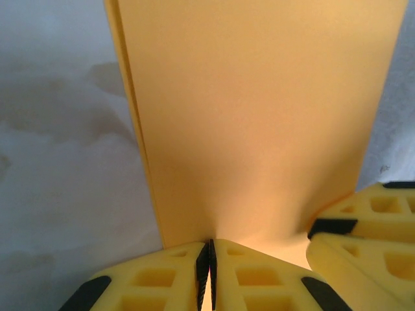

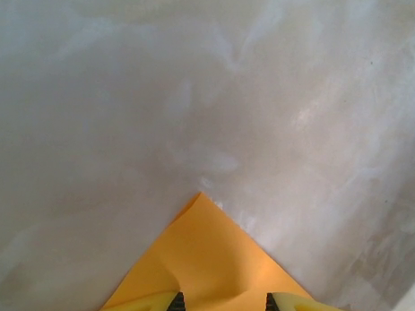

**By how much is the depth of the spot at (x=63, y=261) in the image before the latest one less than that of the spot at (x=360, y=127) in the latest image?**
5 cm

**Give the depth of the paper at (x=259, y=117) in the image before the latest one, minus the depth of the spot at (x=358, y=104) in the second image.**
-3 cm

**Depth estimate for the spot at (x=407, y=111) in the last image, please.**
about 12 cm

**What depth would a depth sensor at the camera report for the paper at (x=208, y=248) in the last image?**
about 9 cm

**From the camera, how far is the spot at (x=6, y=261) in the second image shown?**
about 7 cm

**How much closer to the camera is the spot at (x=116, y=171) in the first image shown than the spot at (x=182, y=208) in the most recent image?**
2 cm

